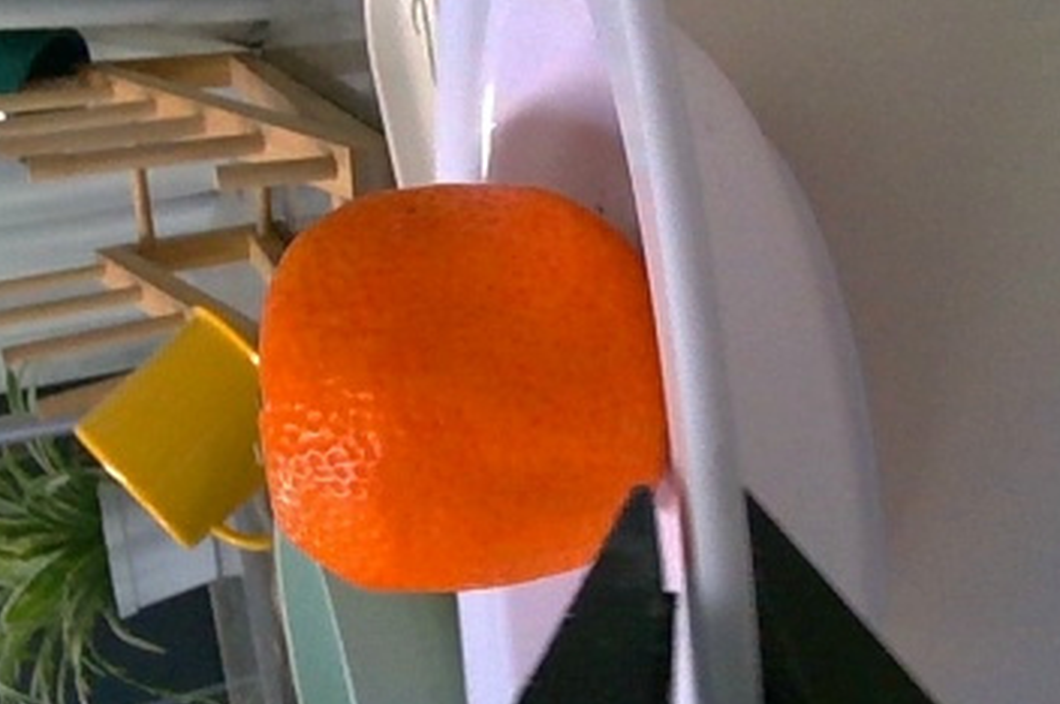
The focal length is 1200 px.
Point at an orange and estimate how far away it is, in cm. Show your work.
Location: (462, 419)
Edges: (437, 188), (481, 586)
Apparent size = sqrt((481 - 437)^2 + (586 - 188)^2) = 400 px
Actual size ≈ 5.3 cm
Distance = focal length * actual size / apparent size = 1200 * 5.3 / 400 = 15.9 cm
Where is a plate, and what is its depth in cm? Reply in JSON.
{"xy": [576, 94], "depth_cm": 20.1}
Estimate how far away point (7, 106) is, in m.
0.57
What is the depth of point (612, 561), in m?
0.09
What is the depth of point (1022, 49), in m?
0.13
